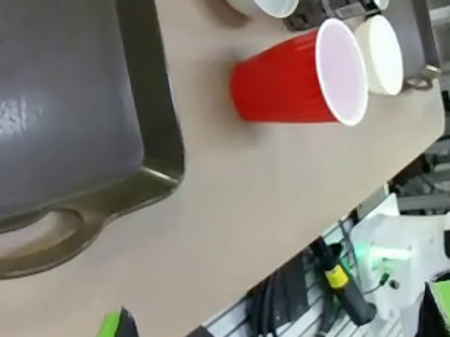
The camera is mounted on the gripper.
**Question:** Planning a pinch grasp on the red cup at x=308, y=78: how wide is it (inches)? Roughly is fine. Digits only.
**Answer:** 3

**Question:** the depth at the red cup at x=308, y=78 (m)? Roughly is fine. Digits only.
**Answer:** 0.45

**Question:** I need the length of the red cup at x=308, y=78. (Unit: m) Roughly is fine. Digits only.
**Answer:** 0.13

